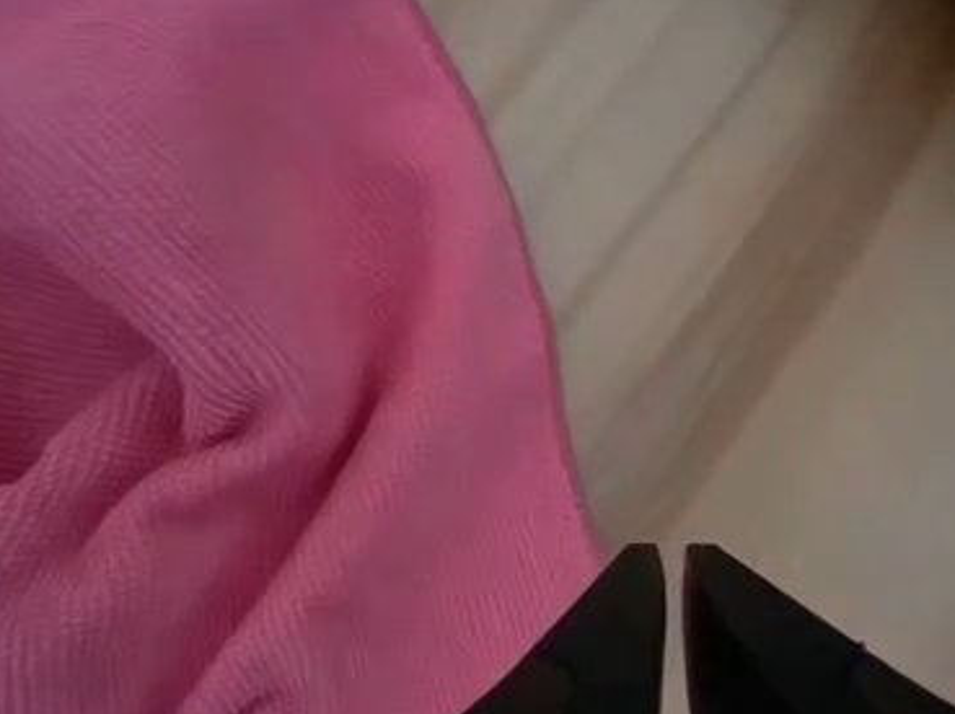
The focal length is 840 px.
- how far in front of the tool tip is the pink cloth @ (x=109, y=363), along the approach
Answer in m. Reply in plain English.
- Approx. 0.044 m.
- Give me the in-plane correction for aiming the gripper at the pink cloth @ (x=109, y=363). Answer in m. Reply in plain English.
- Jog 0.096 m left and 0.020 m up.
